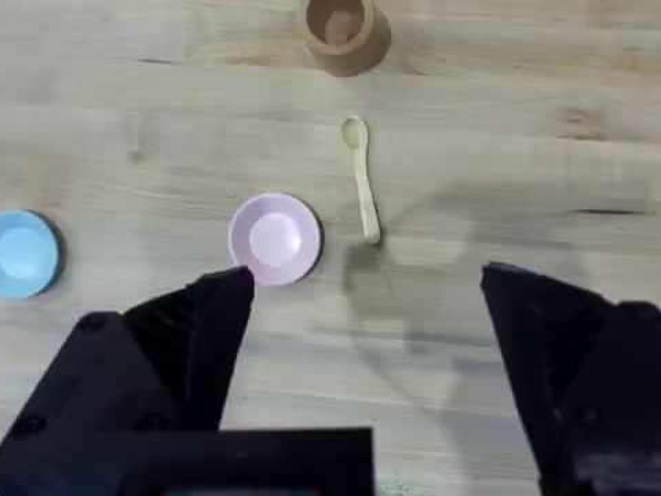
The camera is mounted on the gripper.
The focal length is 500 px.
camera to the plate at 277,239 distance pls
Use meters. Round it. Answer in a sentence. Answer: Measured from the camera, the plate at 277,239 is 0.44 m away.
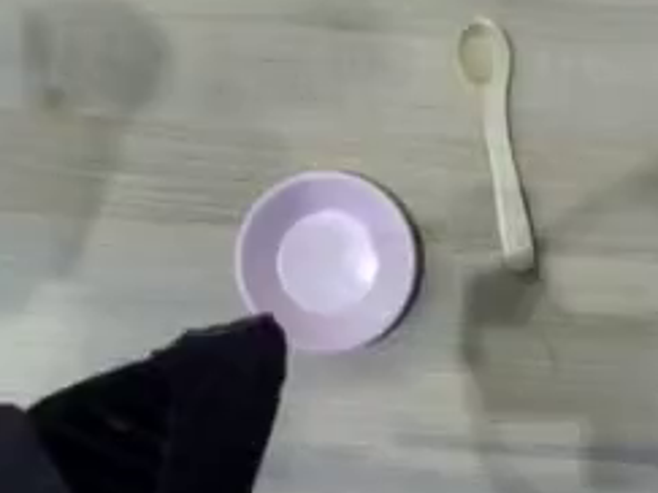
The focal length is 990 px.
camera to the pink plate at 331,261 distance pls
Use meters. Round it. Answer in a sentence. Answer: Measured from the camera, the pink plate at 331,261 is 0.44 m away.
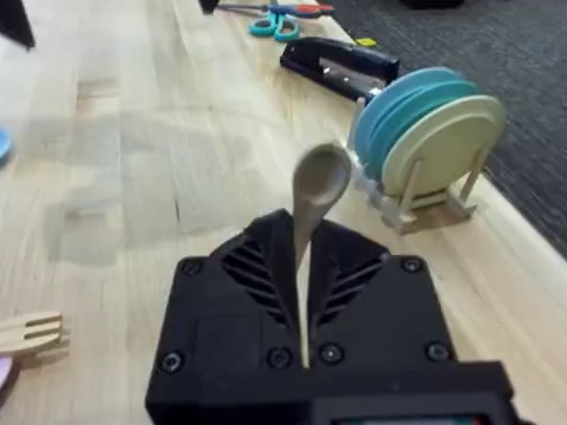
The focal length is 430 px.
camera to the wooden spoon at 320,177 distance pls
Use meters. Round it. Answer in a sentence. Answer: Measured from the camera, the wooden spoon at 320,177 is 0.20 m away.
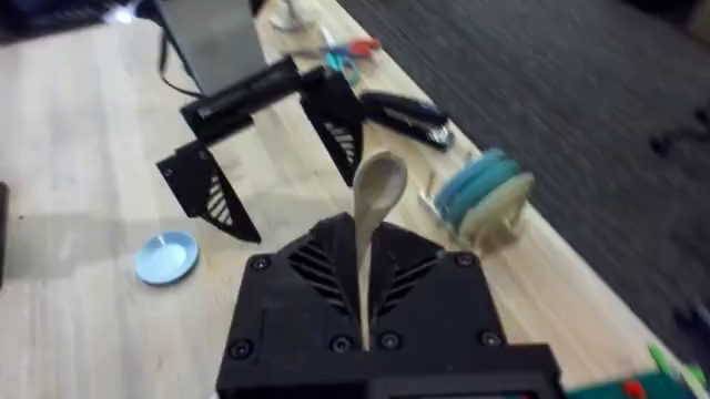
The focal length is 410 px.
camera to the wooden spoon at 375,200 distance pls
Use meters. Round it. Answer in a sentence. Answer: Measured from the camera, the wooden spoon at 375,200 is 0.20 m away.
